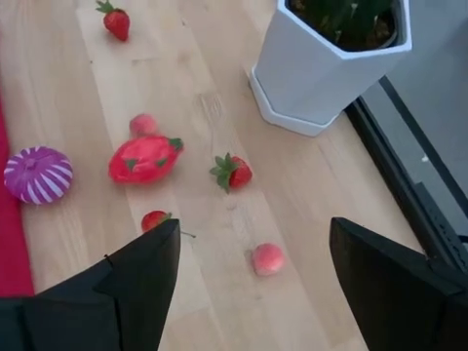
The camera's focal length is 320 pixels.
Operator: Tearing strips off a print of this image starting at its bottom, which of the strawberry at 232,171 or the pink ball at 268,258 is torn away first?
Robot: The pink ball.
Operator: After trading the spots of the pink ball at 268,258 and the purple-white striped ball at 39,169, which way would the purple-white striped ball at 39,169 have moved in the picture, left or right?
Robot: Right.
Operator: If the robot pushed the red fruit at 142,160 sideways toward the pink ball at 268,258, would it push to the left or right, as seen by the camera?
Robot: Right.
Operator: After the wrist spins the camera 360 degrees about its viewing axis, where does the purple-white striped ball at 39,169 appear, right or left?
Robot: Left.
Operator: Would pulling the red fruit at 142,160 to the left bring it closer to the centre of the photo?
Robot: No.
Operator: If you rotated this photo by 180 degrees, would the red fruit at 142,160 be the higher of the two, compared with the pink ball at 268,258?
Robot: No.
